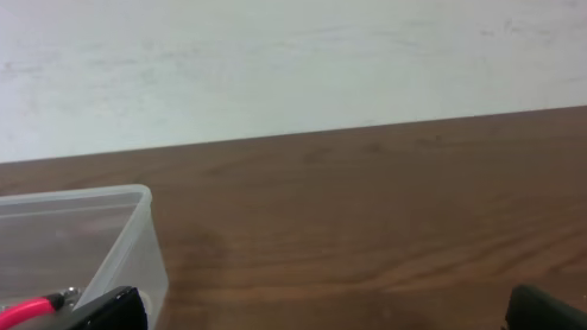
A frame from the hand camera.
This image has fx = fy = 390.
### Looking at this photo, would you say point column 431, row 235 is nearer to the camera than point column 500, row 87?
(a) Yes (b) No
(a) Yes

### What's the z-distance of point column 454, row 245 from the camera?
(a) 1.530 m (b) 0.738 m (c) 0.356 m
(c) 0.356 m

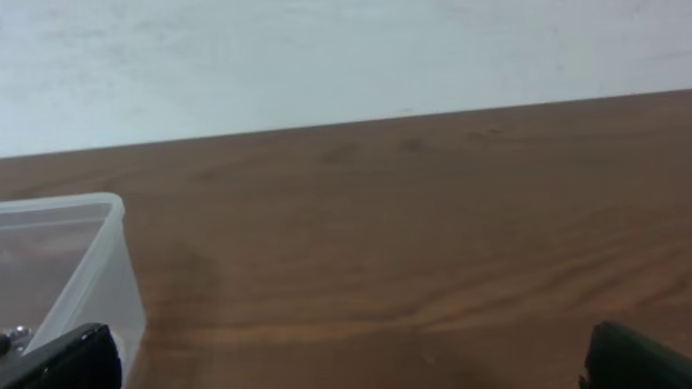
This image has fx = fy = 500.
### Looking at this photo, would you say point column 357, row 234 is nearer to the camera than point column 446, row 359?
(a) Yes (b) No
(b) No

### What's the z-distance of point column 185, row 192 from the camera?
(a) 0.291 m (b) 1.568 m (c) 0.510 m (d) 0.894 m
(c) 0.510 m

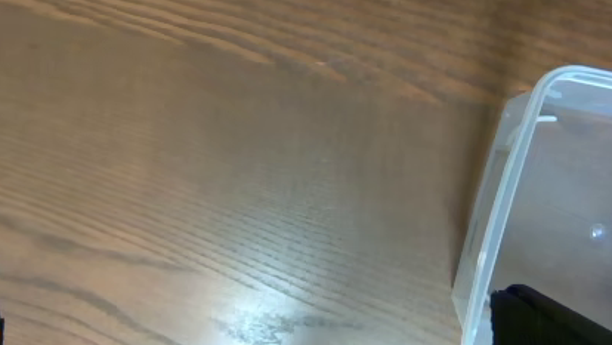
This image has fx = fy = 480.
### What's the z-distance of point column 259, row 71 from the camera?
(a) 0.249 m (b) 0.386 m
(b) 0.386 m

